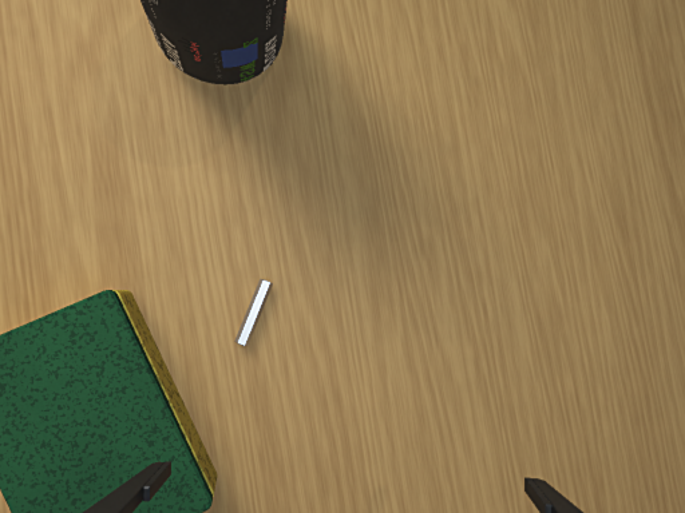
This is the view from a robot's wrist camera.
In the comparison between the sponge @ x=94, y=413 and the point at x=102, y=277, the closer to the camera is the sponge @ x=94, y=413.
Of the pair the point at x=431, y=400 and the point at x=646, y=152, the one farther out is the point at x=646, y=152.
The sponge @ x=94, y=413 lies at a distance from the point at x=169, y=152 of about 124 mm.
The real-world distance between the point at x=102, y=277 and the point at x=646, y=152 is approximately 330 mm.
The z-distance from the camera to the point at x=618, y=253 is 263 mm.
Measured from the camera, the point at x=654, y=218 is 271 mm away.
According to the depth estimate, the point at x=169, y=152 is 213 mm from the camera.
